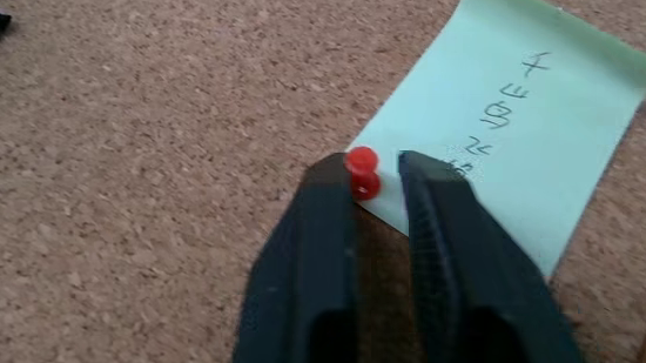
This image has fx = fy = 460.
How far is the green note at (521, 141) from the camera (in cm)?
10.9
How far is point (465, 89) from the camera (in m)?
0.12
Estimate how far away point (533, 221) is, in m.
0.10
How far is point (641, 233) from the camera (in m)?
0.10
